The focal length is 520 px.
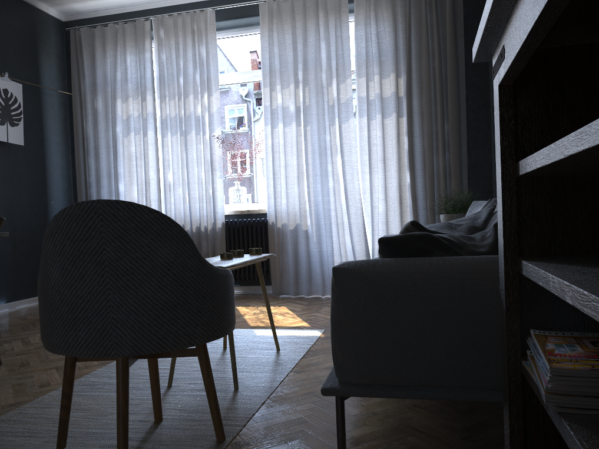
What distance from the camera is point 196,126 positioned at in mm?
5067

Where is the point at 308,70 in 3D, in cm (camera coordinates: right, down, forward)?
(9, -142, 484)

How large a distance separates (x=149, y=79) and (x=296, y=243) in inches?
87.8

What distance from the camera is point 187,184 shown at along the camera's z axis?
515 cm

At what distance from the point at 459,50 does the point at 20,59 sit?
4.06 m

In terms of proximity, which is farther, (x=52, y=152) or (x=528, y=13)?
(x=52, y=152)

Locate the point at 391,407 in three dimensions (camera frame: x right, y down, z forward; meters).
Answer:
(0.35, 0.70, 1.97)

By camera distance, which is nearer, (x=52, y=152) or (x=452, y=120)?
(x=452, y=120)

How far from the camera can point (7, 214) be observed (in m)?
4.76

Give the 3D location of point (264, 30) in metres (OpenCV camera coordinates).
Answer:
(-0.33, -1.83, 4.94)

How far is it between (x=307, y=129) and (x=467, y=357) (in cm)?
362

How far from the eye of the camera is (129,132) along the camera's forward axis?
5314 millimetres

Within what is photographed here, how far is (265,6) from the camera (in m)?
4.92

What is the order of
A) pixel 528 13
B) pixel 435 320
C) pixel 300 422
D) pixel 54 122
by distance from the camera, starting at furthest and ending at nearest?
pixel 54 122, pixel 300 422, pixel 435 320, pixel 528 13

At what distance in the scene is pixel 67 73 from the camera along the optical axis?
18.5 ft

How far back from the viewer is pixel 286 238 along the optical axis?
4931 millimetres

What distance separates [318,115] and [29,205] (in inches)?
114

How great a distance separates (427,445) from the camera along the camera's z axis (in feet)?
5.38

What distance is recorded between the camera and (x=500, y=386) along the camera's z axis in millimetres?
1438

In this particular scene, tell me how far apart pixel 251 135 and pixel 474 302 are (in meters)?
4.24

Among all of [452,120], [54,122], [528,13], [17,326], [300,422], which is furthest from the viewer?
[54,122]

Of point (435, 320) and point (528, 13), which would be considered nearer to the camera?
point (528, 13)

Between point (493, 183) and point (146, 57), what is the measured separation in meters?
3.56
